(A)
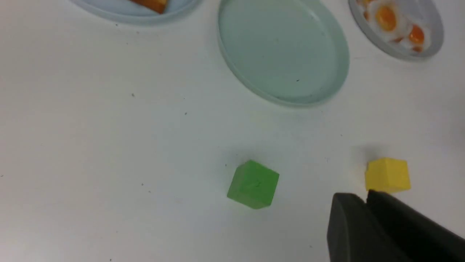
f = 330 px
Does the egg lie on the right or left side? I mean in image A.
right
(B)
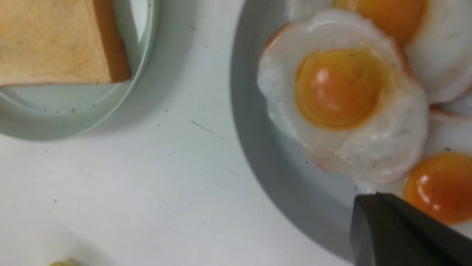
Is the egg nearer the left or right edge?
right
